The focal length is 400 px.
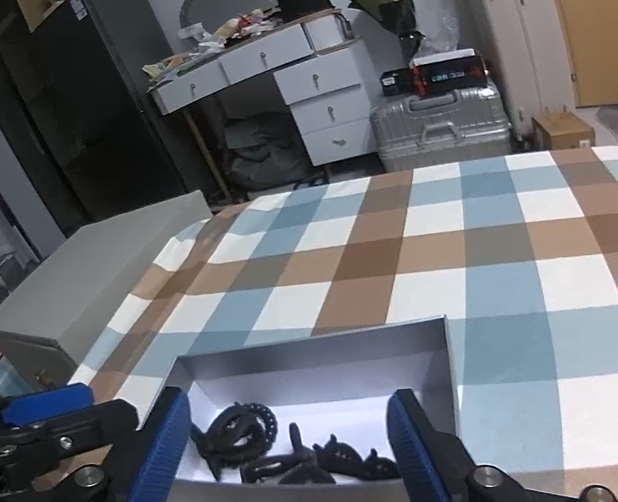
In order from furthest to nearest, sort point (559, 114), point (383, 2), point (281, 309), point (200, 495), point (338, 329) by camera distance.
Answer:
point (383, 2)
point (559, 114)
point (281, 309)
point (338, 329)
point (200, 495)

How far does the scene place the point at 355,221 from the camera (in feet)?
1.553

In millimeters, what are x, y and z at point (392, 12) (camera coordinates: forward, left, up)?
(1480, -361, 1024)

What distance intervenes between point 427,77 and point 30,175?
2597 millimetres

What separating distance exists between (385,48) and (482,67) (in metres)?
0.731

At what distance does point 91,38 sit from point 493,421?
2.139 m

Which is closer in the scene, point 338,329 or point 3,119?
point 338,329

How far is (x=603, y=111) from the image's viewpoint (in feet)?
4.971

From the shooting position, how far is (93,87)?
1.752m

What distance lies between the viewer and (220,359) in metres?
0.254

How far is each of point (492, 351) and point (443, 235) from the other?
0.160 metres

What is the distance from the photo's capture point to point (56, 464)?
11.5cm

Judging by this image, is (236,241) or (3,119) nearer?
(236,241)

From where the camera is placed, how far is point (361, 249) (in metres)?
0.417

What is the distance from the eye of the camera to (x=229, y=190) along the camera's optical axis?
6.913 ft

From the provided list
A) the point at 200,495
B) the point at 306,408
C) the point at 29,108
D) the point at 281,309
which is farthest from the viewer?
the point at 29,108

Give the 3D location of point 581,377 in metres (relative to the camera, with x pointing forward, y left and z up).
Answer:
(0.201, -0.171, -0.073)

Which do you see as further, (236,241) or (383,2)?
(383,2)

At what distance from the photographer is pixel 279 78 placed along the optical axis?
61.56 inches

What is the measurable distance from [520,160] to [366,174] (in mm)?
1297

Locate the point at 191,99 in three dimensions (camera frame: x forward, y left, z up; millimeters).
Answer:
(1713, 529, 709)

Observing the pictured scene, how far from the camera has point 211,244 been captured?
55.5 cm

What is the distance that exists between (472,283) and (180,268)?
388mm
